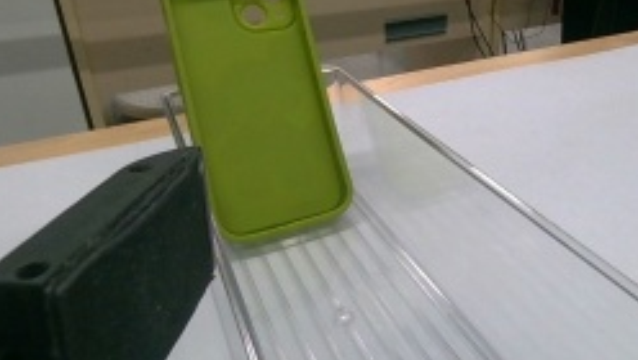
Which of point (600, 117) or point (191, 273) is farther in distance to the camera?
point (600, 117)

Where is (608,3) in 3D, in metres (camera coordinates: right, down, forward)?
(0.808, -0.493, 1.425)

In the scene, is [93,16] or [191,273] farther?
[93,16]

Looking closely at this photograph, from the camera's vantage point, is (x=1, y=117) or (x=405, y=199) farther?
(x=1, y=117)

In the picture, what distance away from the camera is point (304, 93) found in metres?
0.321

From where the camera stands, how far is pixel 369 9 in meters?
1.582

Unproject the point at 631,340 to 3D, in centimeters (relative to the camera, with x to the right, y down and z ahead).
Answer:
(8.5, 4.4, 14.4)

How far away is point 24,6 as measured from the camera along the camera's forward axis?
50.48 inches

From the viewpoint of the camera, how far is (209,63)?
314mm

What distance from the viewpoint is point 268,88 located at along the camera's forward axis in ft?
1.044

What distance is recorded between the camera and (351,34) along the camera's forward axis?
1600 millimetres

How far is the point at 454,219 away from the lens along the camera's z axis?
0.235 m

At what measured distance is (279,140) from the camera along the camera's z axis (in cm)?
31.5

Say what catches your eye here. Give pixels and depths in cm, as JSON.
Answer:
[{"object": "green phone case", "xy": [253, 101], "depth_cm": 31.6}]

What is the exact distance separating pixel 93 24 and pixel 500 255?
1.371m

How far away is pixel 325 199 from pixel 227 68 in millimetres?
90

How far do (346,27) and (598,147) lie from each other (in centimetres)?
128.9

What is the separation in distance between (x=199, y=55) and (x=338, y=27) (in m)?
1.320
